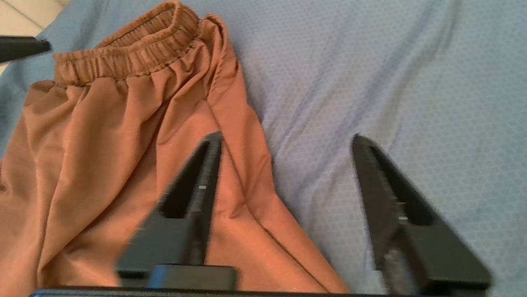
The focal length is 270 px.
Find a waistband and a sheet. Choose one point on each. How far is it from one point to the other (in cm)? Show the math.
Waistband: at (152, 41), depth ≈ 29.6 cm
Sheet: at (401, 71), depth ≈ 28.9 cm
Difference across the image ≈ 27.9 cm
Depth difference = 29.6 − 28.9 = 0.7 cm
Straight-line distance = √(difference across the image² + depth difference²) = √(27.9² + 0.7²) = 27.9 cm
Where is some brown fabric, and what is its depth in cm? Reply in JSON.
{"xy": [143, 93], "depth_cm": 30.5}
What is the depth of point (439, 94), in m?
0.273
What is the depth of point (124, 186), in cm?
31.1
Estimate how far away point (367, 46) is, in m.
0.308
